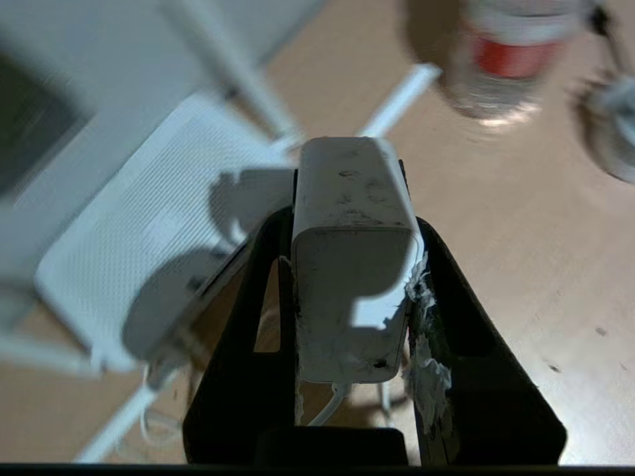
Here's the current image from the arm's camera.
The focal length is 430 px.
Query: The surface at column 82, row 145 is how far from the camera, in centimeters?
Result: 29.8 cm.
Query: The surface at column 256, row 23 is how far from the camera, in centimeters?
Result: 36.2 cm.
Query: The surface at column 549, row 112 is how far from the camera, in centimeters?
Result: 35.2 cm.
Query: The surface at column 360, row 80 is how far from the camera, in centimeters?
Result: 39.5 cm.
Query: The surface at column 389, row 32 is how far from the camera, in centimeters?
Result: 40.2 cm.
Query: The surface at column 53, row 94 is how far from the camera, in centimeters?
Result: 26.0 cm.
